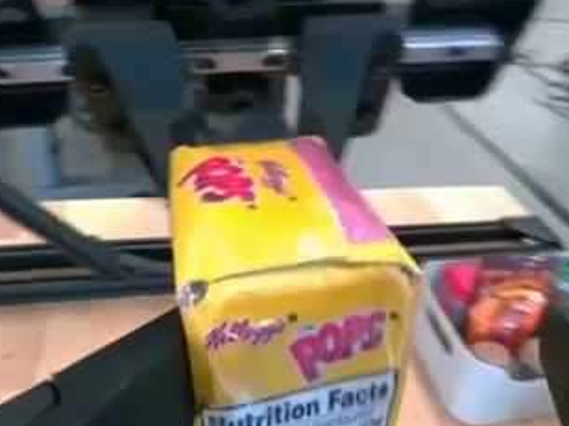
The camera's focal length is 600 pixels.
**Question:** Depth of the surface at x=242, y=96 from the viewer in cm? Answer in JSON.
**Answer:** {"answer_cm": 21}

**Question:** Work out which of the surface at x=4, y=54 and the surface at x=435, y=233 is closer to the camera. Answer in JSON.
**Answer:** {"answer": "surface at x=4, y=54"}

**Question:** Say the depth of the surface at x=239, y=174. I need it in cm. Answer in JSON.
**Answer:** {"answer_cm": 13}

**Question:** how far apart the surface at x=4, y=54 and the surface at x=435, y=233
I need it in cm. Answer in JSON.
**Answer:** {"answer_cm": 61}

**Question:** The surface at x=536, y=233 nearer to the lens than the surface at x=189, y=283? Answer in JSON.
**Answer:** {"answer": false}

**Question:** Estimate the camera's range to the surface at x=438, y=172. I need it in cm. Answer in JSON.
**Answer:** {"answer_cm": 273}

